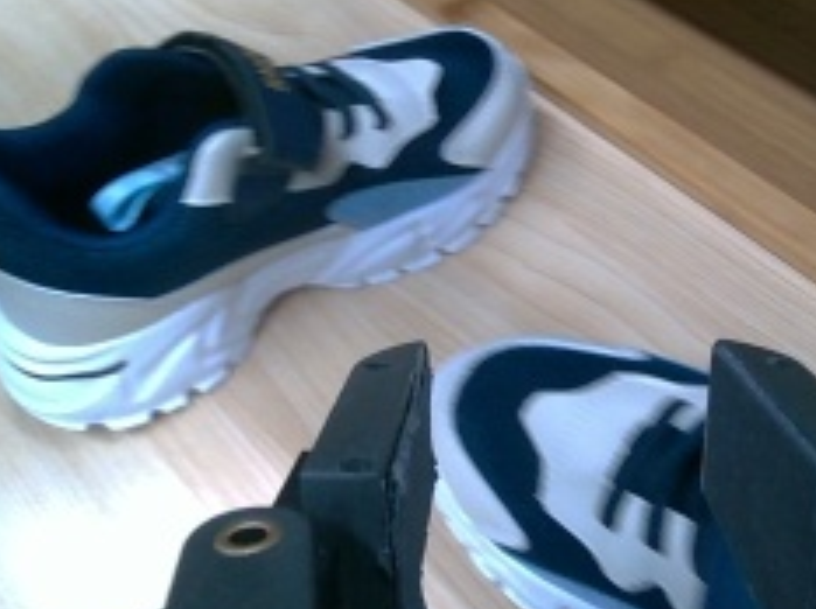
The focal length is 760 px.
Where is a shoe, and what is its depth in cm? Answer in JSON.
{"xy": [232, 180], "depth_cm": 23.2}
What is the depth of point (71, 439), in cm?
28.1
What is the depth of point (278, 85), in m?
0.240
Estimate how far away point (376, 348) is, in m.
0.293
